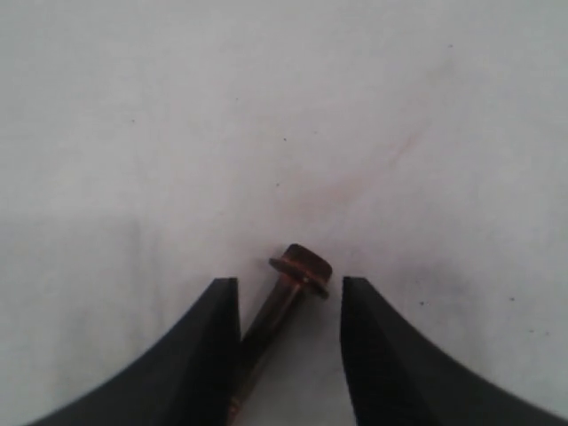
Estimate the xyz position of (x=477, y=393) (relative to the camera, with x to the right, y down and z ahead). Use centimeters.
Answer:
(2.9, 3.0, 6.7)

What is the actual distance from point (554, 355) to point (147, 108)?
5.75 inches

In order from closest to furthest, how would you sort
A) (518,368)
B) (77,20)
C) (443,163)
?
(518,368)
(443,163)
(77,20)

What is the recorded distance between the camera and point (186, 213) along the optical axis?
139mm

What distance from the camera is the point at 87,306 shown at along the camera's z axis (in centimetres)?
13.1

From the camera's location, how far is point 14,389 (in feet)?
0.407

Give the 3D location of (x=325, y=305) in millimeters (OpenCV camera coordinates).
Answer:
(12, 33, 129)

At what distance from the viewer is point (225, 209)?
0.458 feet

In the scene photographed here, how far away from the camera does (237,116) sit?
0.492ft

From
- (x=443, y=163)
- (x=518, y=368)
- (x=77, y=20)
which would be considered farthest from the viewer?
(x=77, y=20)

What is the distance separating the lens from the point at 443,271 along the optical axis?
132 millimetres

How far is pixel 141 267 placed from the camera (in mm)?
134

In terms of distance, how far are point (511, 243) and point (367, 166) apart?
0.160ft

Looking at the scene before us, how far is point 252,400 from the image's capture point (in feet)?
0.400

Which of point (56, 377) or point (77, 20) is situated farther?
point (77, 20)

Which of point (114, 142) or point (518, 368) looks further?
point (114, 142)

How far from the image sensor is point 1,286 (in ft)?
0.438

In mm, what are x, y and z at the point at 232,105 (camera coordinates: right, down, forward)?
(-18, -31, 152)

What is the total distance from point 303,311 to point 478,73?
0.101 meters

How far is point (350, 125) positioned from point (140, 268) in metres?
0.082

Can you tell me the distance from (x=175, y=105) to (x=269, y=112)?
0.033 m

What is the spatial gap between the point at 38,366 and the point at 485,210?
0.140 meters

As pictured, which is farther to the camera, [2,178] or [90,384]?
[2,178]
